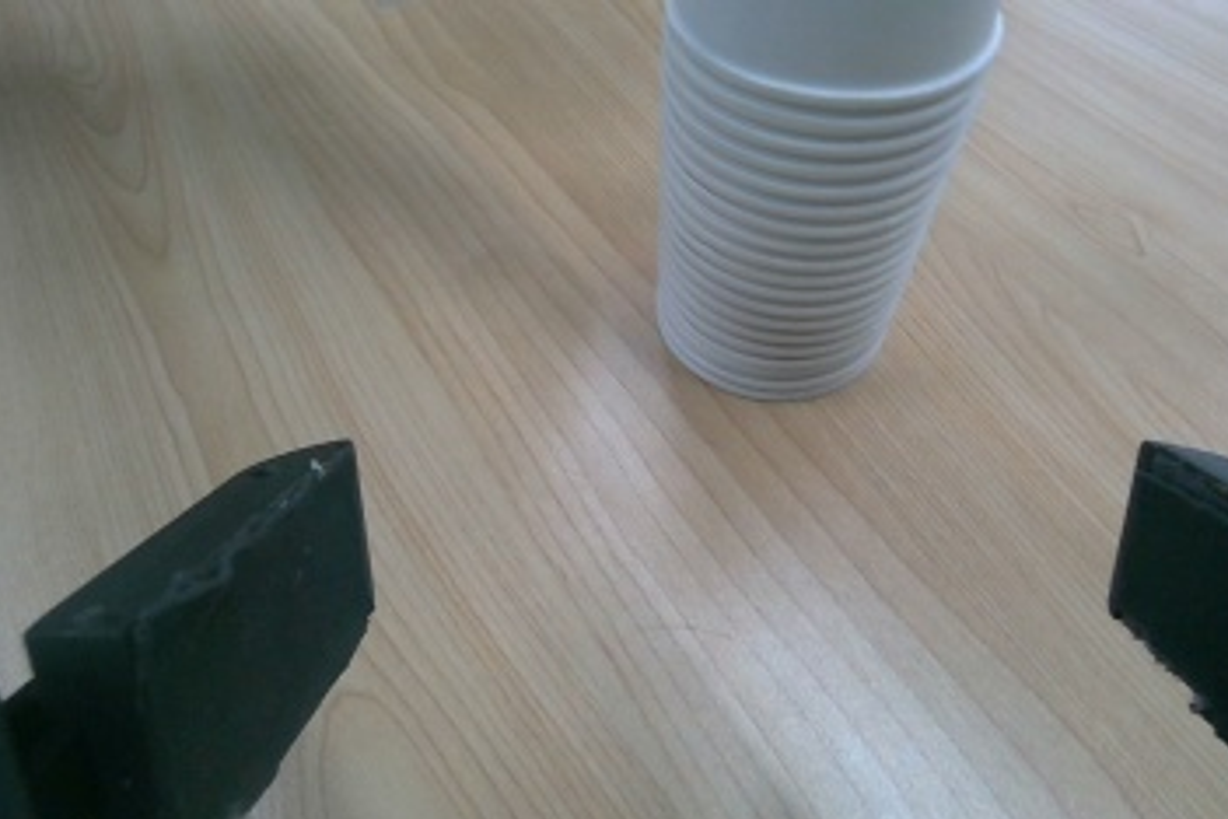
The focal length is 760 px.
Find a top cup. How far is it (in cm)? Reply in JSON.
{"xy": [837, 47], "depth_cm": 13.6}
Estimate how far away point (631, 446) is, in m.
0.215
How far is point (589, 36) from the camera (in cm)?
33.3
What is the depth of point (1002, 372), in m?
0.232
